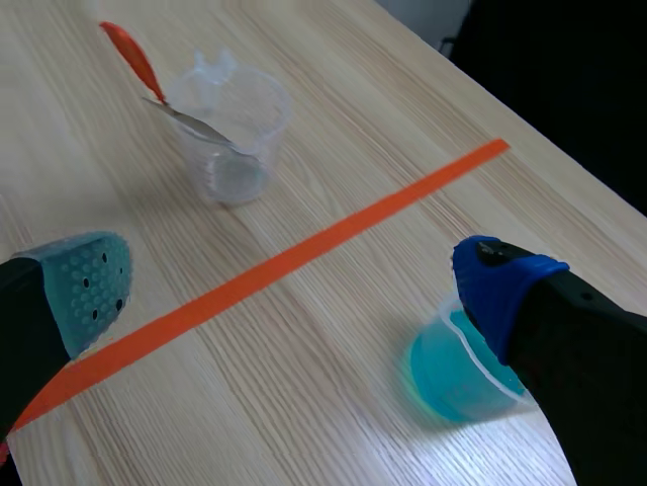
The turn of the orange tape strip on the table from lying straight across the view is 37°.
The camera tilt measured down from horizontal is 56°.
